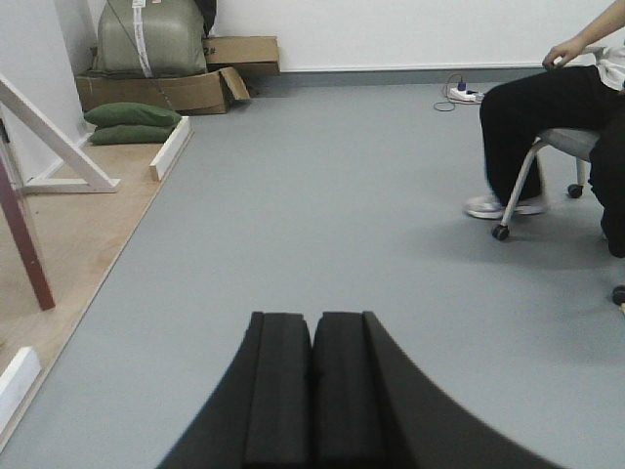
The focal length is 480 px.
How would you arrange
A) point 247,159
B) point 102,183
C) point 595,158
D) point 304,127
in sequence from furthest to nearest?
1. point 304,127
2. point 247,159
3. point 102,183
4. point 595,158

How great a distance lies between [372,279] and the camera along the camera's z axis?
1588mm

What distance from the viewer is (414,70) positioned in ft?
11.21

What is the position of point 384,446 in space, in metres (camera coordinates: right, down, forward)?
(0.014, 0.042, 0.091)

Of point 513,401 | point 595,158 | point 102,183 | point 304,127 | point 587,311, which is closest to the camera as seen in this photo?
point 513,401

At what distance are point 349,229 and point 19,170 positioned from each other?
1428 mm

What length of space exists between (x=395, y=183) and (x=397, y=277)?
0.69 m

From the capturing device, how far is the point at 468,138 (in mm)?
2602

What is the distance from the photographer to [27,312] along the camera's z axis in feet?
4.80

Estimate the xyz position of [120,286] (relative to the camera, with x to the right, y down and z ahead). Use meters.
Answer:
(-0.619, 0.219, 1.581)

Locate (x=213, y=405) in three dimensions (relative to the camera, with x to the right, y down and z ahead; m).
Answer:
(-0.019, 0.036, 0.094)

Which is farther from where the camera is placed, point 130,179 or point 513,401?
point 130,179

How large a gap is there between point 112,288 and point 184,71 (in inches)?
66.03

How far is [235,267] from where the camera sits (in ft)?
5.44

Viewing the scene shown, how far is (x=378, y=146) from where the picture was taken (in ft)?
8.32

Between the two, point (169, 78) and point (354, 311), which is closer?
point (354, 311)

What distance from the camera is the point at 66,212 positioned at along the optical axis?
1975 millimetres

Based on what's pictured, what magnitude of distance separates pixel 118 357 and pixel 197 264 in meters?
0.44

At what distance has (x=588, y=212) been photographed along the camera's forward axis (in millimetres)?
1920

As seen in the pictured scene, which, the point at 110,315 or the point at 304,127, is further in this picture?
the point at 304,127

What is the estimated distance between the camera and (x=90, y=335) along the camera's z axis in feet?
4.56

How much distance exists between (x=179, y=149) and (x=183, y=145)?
6.4 cm

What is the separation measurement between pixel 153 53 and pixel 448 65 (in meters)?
1.96
